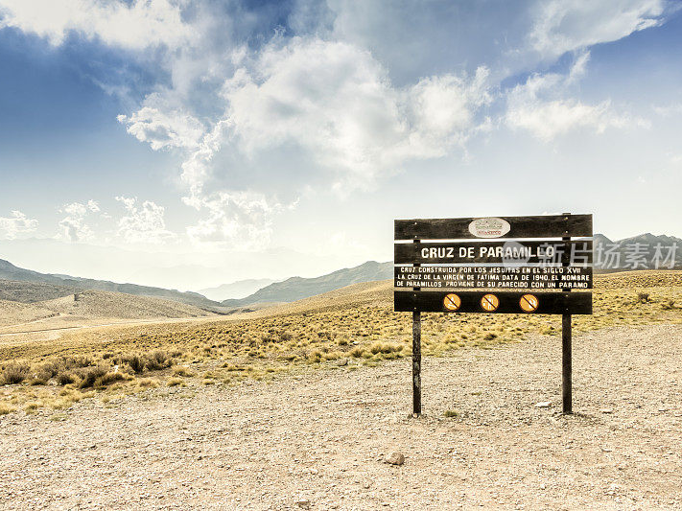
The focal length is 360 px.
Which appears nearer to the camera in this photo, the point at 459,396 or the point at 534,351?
the point at 459,396

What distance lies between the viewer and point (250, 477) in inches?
221

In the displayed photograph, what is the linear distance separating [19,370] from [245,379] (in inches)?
396

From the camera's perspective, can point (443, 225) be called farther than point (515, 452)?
Yes

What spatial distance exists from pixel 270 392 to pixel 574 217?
9.29 metres

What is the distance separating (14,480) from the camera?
5.83 metres

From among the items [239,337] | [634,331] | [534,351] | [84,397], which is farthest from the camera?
[239,337]

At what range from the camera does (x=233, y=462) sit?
6.19 meters

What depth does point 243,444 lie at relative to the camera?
698 centimetres

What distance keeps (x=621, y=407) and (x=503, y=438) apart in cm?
350

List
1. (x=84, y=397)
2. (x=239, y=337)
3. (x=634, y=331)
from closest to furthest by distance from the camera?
(x=84, y=397), (x=634, y=331), (x=239, y=337)

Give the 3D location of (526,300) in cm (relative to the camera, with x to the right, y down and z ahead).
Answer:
(392, 97, 786)

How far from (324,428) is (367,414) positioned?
48.9 inches

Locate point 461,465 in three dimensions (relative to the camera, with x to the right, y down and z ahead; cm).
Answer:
(189, 331, 578)

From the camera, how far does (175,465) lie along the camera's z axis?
6183mm

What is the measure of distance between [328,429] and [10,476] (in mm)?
5558

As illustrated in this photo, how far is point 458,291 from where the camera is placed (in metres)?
8.14

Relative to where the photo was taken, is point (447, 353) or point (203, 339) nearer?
point (447, 353)

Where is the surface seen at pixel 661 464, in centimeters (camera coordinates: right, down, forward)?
(482, 317, 564)

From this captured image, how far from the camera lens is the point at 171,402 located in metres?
10.7

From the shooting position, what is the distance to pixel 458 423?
7.62 m

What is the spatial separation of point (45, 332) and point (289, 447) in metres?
87.1

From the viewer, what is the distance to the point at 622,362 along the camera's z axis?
1264 centimetres
